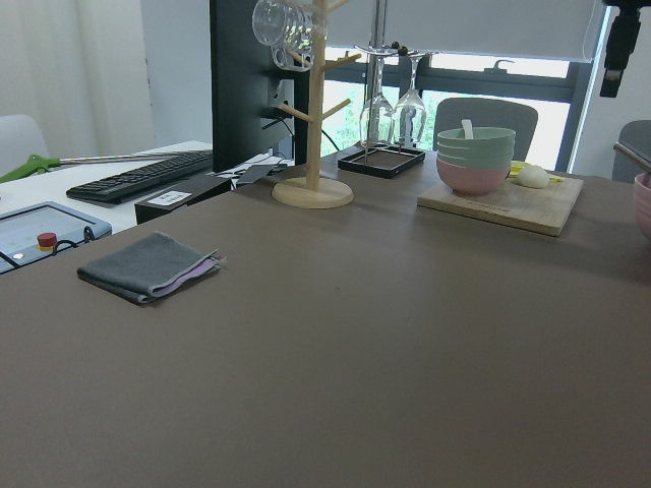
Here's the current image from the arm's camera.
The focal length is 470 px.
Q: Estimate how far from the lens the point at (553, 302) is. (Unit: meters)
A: About 0.557 meters
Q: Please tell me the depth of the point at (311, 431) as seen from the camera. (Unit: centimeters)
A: About 36.3 centimeters
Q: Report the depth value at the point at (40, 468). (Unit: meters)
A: About 0.321 meters
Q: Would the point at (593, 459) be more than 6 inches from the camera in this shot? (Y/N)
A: Y
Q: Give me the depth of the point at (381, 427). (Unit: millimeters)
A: About 370 millimeters
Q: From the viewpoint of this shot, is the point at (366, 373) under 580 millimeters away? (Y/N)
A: Y
